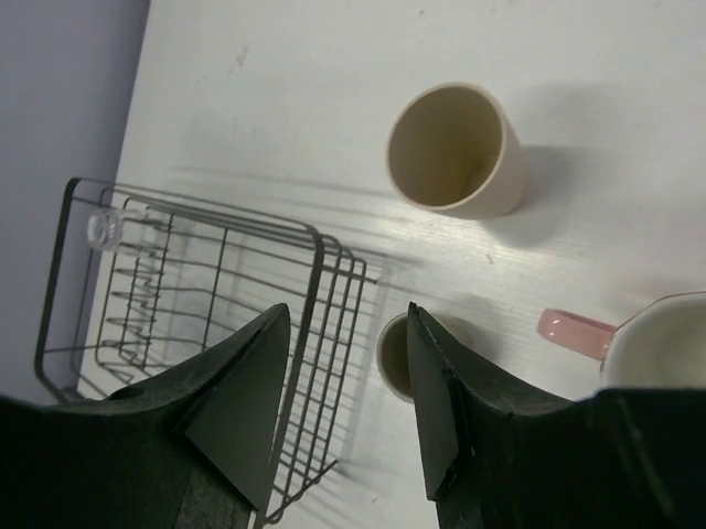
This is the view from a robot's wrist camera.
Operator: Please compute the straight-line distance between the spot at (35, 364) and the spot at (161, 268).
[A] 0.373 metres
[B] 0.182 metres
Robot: [B]
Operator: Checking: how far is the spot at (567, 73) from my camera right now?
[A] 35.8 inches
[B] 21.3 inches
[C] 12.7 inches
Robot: [C]
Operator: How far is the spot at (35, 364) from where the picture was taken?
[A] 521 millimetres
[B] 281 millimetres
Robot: [A]
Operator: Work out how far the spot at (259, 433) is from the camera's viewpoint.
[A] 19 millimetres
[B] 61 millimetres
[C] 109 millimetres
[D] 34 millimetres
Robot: [C]
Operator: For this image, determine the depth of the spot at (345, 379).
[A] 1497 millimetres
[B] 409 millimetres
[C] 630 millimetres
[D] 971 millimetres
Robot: [B]
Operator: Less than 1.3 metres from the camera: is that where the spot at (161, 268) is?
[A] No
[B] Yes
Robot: [B]
